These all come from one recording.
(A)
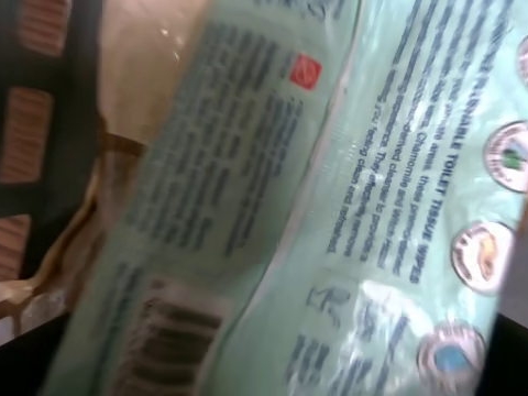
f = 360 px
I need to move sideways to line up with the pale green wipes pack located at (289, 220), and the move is 3 millimeters right.
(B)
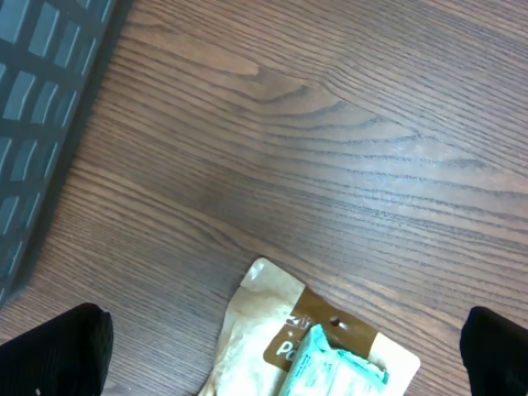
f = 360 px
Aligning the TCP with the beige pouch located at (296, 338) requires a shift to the right.
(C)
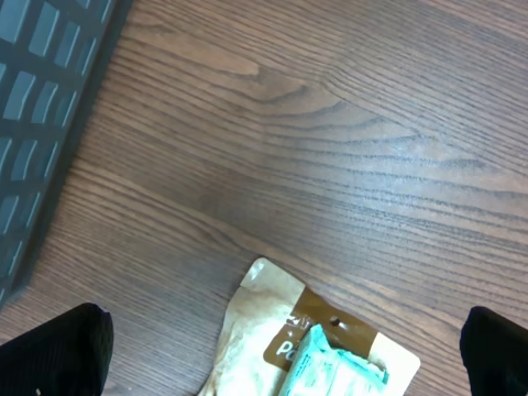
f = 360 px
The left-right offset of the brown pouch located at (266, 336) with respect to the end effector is 9 millimeters left.
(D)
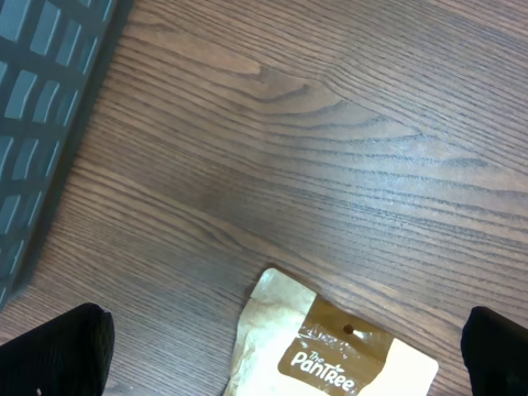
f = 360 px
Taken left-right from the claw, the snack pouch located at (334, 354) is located 42 millimeters right.
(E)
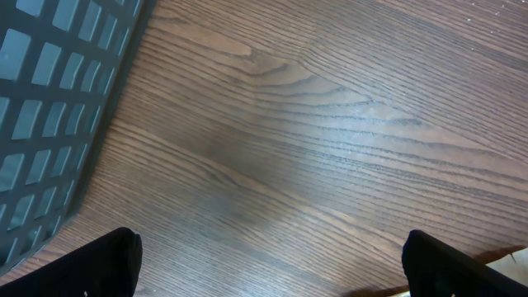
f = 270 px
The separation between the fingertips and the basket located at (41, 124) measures 175 millimeters.
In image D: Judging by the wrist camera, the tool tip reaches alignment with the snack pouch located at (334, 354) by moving down.
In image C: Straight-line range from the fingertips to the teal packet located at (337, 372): 181 millimeters.
